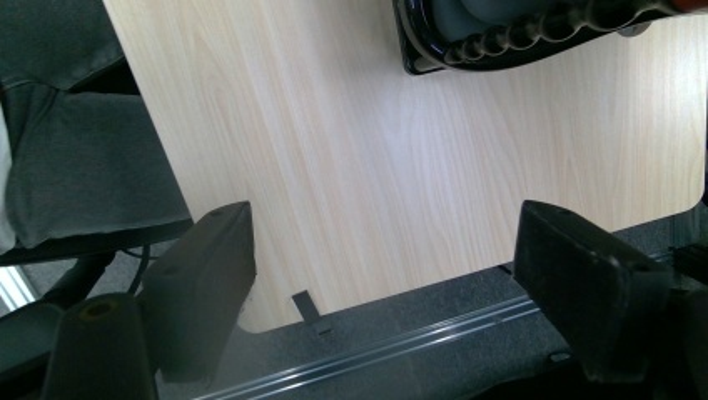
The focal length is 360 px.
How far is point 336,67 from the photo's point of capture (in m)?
0.367

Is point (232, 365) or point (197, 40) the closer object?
point (197, 40)

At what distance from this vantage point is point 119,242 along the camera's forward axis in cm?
55.6

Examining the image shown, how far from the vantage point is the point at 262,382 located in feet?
4.051

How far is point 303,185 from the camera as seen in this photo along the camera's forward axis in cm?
39.9

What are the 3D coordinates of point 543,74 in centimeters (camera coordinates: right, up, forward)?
(20.4, 13.6, 38.5)

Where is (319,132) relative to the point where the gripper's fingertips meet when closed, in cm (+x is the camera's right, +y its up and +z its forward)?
(-4.4, 8.0, 27.1)

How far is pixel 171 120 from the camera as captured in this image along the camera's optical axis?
36.6 centimetres

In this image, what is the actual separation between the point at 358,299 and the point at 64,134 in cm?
41.4

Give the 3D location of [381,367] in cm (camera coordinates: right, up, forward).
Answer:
(10.1, -58.4, 126.2)

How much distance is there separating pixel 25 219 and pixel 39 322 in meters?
0.143

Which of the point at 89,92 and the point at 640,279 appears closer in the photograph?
the point at 640,279

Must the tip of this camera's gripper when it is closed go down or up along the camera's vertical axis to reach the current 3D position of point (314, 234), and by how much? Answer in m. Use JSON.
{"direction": "down", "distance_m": 0.030}

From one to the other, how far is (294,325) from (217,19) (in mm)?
1031

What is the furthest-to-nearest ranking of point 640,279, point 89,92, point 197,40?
point 89,92 > point 197,40 > point 640,279

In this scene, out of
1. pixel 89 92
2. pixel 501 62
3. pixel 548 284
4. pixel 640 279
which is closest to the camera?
pixel 640 279

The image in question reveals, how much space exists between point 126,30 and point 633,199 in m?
0.588

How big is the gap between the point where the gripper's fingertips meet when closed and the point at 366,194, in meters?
0.296

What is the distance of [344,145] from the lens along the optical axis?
39.0 centimetres

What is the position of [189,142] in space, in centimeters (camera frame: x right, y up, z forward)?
(-16.9, 6.1, 37.5)

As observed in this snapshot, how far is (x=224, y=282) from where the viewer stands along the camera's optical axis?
0.267ft

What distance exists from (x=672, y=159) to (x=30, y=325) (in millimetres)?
754

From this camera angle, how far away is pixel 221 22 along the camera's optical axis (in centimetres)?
34.6

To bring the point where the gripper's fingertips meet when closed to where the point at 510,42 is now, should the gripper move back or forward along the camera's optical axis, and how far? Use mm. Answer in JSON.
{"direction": "forward", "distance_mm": 72}

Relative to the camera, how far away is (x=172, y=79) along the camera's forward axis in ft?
1.167

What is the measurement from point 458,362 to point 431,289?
31.9 cm

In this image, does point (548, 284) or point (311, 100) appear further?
point (311, 100)
